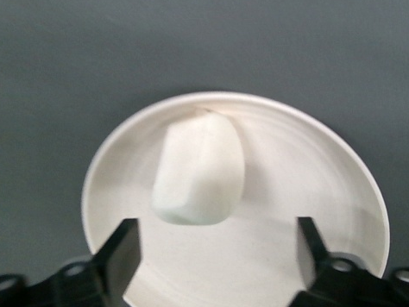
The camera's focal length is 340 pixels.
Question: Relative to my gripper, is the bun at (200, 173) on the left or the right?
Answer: left

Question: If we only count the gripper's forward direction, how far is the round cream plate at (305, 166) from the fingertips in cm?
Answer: 5 cm

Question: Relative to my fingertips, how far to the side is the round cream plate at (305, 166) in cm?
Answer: right 5 cm

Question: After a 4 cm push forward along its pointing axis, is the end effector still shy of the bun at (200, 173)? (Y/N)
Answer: N

